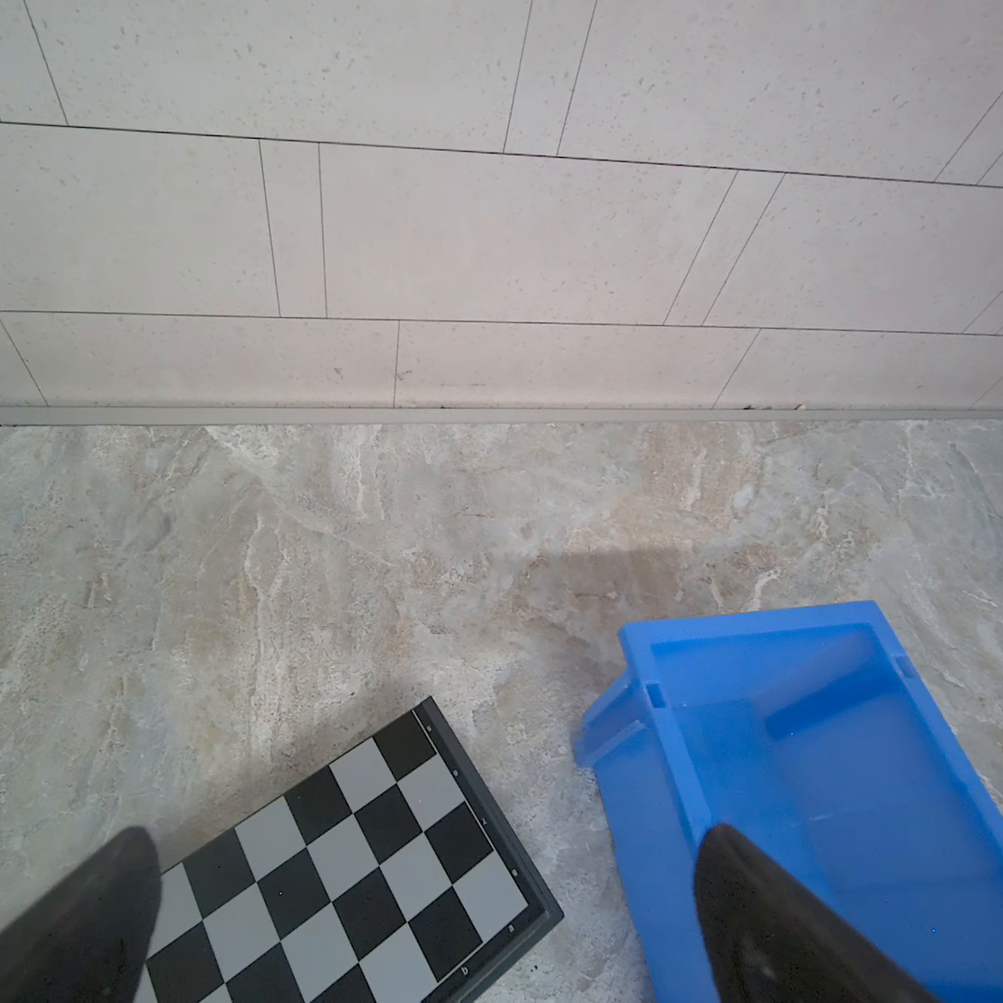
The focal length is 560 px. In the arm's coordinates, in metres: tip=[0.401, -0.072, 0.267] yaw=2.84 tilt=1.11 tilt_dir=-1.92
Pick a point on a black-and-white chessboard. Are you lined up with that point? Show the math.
Black-and-white chessboard: pixel (377, 893)
Where the gripper would land, going straight down: (390, 911)
Gap right in the picture ≈ -0.006 m
Gap up in the picture ≈ 0.007 m
Picture right, in the arm's axes = (cos(yaw), sin(yaw)) = (cos(2.84), sin(2.84)) = (-0.955, 0.297)
Picture up, in the arm's axes = (-sin(yaw), cos(yaw)) = (-0.297, -0.955)
Move = gap right × picture right + gap up × picture up = -0.006 × (-0.955, 0.297) + 0.007 × (-0.297, -0.955) = (0.004, -0.008) m
Goal = tip + move = (0.401, -0.072) + (0.004, -0.008) = (0.405, -0.080) m
Length of the move = √(0.004² + (-0.008)²) = 0.009 m
Lined up (within 0.02 m)? 0.009 < 0.02, so yes
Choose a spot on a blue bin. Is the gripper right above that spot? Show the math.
Blue bin: pixel (766, 722)
Where the gripper would land, going straight down: (390, 911)
Gap right in the picture ≈ 0.246 m
Gap up in the picture ≈ 0.101 m
Picture right, in the arm's axes = (cos(yaw), sin(yaw)) = (cos(2.84), sin(2.84)) = (-0.955, 0.297)
Picture up, in the arm's axes = (-sin(yaw), cos(yaw)) = (-0.297, -0.955)
Move = gap right × picture right + gap up × picture up = 0.246 × (-0.955, 0.297) + 0.101 × (-0.297, -0.955) = (-0.265, -0.023) m
Goal = tip + move = (0.401, -0.072) + (-0.265, -0.023) = (0.136, -0.095) m
Length of the move = √((-0.265)² + (-0.023)²) = 0.266 m
Lined up (within 0.02 m)? 0.266 ≥ 0.02, so no
